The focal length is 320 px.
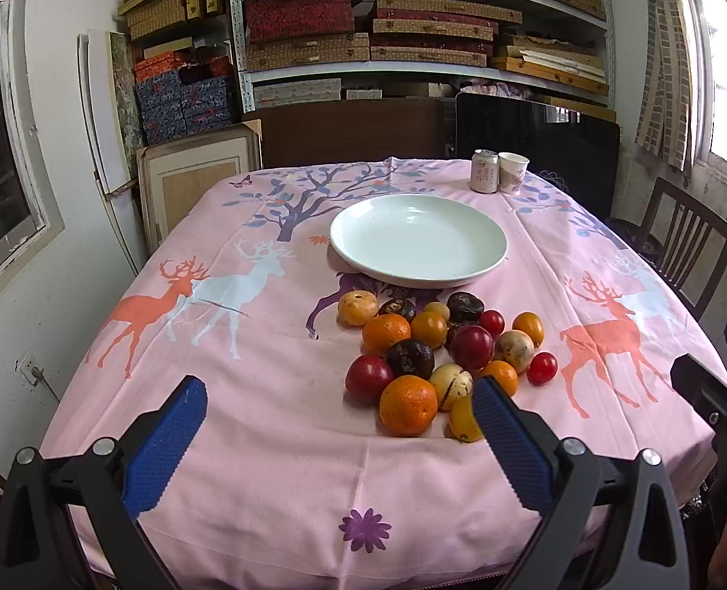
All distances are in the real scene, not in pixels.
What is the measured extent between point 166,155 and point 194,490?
4.976ft

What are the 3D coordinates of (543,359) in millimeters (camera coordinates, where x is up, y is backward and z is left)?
(-61, -271, -173)

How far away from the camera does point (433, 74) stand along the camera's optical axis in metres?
1.250

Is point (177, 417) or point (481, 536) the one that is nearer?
point (177, 417)

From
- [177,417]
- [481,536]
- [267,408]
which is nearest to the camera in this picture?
[177,417]

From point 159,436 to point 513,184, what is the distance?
75.1 cm

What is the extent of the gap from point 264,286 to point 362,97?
1228 mm

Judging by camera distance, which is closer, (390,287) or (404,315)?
(404,315)

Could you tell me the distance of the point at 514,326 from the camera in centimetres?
31.1

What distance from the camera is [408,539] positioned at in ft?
0.538

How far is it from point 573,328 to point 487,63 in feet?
4.629

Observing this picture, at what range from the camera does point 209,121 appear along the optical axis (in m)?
1.269

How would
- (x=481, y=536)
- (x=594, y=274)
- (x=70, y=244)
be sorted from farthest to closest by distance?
1. (x=70, y=244)
2. (x=594, y=274)
3. (x=481, y=536)

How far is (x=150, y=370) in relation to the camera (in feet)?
0.917

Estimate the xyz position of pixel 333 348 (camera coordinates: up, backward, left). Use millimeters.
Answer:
(-54, -324, 30)

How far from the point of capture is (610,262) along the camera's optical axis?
429 millimetres

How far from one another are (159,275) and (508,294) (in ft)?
1.633

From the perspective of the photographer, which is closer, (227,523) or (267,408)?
(227,523)

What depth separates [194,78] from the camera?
47.06 inches

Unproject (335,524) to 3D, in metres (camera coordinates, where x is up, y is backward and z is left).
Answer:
(-0.153, -0.175, 0.015)

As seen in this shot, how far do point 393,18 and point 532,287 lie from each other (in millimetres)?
1312

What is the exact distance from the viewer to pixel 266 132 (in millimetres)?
1255

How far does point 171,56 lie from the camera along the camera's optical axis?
3.447ft
